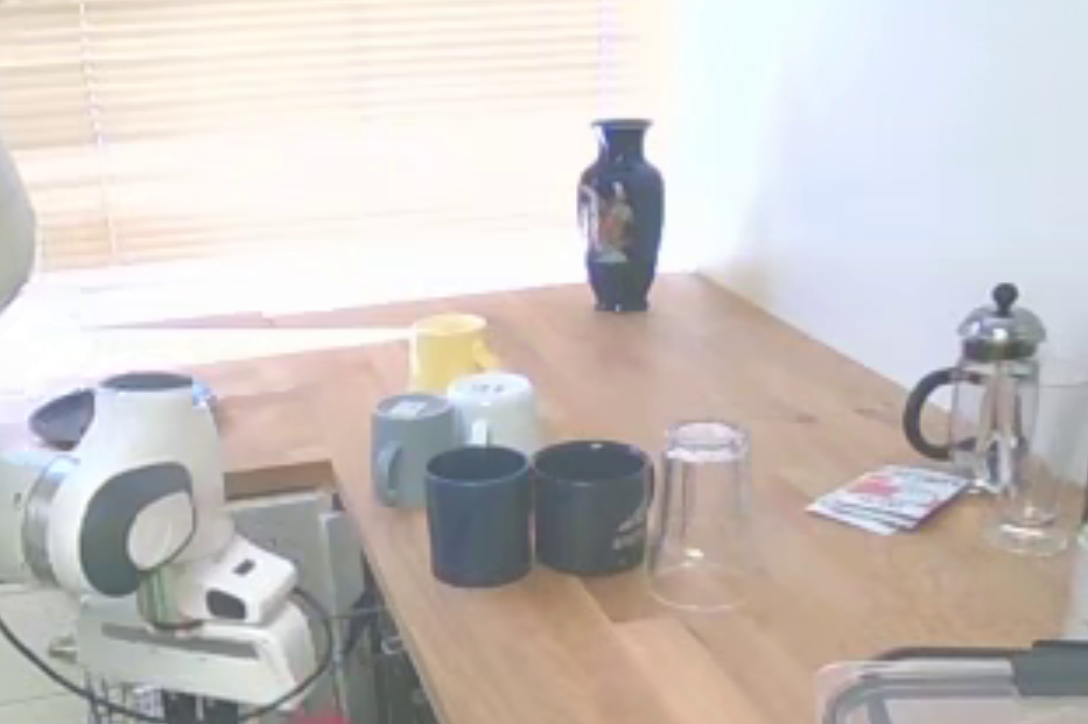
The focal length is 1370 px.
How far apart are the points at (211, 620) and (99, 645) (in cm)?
12.3
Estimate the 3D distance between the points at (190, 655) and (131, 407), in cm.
21.1
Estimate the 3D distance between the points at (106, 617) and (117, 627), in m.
0.012
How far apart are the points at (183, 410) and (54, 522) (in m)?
0.127
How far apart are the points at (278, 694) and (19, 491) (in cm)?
24.9
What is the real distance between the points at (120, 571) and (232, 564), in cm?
13.4
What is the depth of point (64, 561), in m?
0.896
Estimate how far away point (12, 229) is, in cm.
75.2
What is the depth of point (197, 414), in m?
0.976
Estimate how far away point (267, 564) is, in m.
1.029
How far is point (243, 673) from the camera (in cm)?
103.3
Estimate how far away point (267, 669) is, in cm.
102.1
